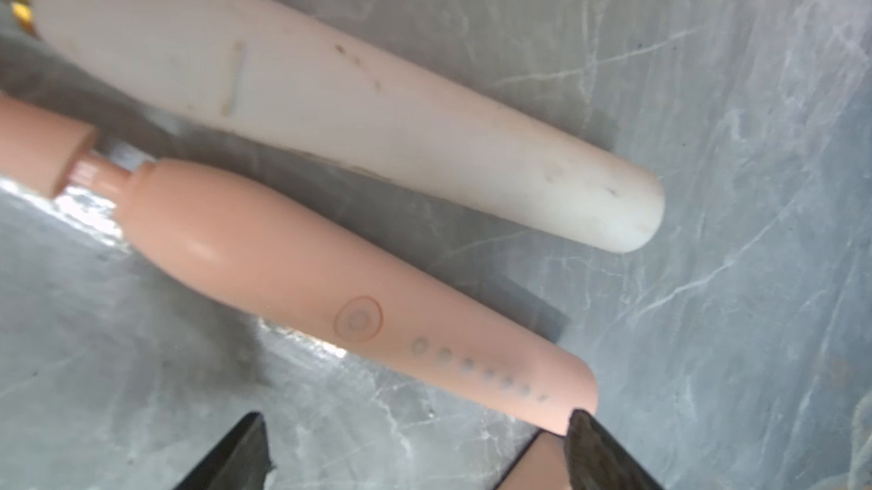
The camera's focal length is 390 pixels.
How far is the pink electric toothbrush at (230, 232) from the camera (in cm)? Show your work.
Physical size ≈ 2.3 cm
Edges: (203, 293), (253, 182)
Apparent size = √((253 − 203)² + (293 − 182)²) = 122 px
Depth = focal length × physical size ÷ apparent size = 390 × 2.3 ÷ 122 = 7.4 cm
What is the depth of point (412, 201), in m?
0.107
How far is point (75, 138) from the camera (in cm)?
6.6
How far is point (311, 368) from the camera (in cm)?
11.2
